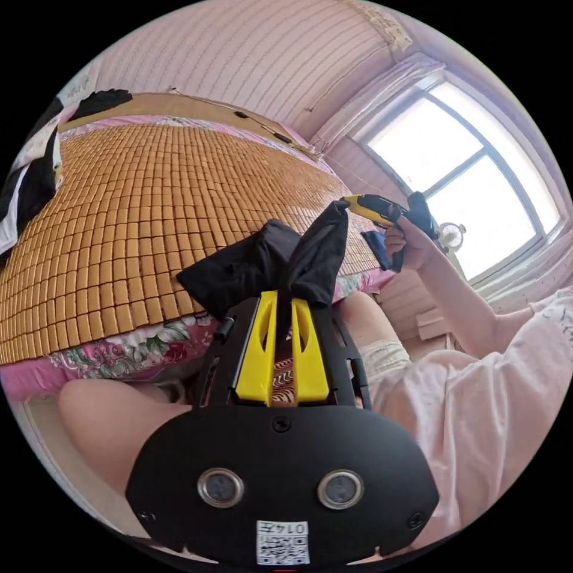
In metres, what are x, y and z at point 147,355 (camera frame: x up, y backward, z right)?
(-0.095, -0.179, -0.197)

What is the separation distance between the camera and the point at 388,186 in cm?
132.0

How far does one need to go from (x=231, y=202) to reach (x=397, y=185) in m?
1.686

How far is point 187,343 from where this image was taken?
223 millimetres

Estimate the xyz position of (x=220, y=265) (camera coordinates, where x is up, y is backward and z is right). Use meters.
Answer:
(0.038, -0.284, -0.117)

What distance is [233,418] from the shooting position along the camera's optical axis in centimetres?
4.5

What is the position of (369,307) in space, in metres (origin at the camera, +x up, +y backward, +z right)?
(-0.063, -0.470, 0.250)

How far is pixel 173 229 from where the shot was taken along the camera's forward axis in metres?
0.263

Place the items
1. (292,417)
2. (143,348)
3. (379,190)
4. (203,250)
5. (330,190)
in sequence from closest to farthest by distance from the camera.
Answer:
(292,417), (143,348), (203,250), (330,190), (379,190)

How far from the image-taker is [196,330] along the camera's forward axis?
0.232 m

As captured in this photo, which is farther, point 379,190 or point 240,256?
point 379,190

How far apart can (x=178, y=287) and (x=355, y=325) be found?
420 mm

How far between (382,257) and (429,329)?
1078 mm

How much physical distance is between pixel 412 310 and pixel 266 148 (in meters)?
1.807

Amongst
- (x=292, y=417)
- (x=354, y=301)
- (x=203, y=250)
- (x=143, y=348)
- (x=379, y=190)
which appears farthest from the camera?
(x=379, y=190)

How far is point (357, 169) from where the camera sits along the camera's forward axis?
1468 mm

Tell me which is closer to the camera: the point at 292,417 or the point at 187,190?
the point at 292,417

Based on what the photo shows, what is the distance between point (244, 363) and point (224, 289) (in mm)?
209

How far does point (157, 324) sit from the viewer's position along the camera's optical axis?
0.192 metres

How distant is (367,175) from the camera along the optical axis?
1.417 metres

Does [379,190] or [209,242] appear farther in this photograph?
[379,190]

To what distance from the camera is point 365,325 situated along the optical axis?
41.6cm

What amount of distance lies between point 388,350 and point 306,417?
1.226ft
